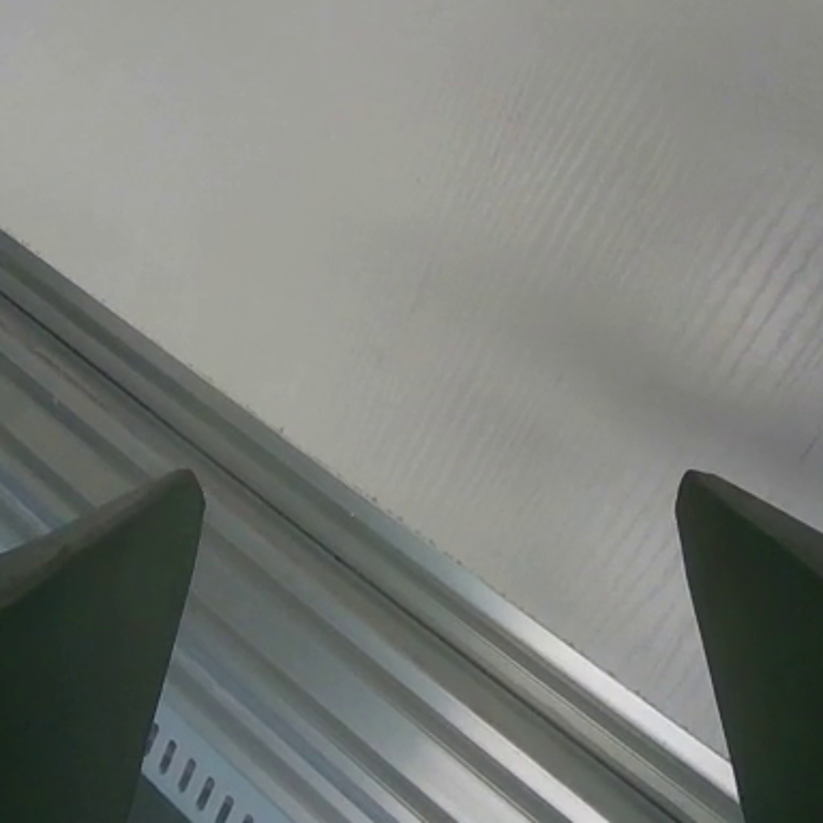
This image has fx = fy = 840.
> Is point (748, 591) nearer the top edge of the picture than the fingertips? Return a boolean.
False
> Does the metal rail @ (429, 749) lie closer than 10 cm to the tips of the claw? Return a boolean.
False
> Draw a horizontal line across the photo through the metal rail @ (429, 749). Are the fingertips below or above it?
Above
